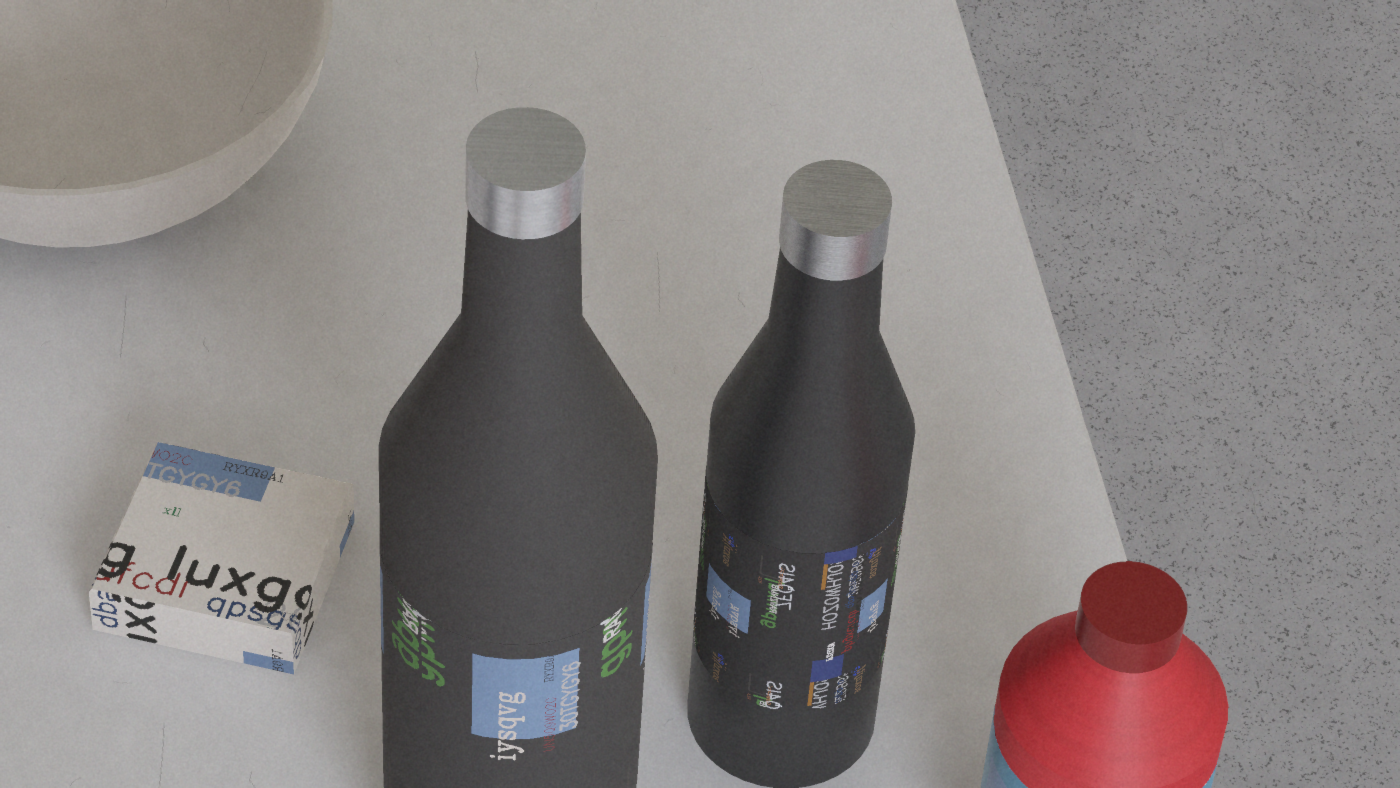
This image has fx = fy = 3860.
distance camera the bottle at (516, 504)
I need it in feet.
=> Approximately 3 ft.
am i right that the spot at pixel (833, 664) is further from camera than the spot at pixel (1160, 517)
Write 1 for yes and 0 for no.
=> 0
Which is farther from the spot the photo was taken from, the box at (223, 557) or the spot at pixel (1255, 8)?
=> The spot at pixel (1255, 8).
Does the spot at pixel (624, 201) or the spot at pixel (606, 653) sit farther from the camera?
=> The spot at pixel (624, 201).
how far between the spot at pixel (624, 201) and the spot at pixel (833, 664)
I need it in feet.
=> Approximately 1 ft.
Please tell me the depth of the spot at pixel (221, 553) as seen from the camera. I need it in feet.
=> Approximately 4 ft.
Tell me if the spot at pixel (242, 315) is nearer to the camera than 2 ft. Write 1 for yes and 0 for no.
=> 0
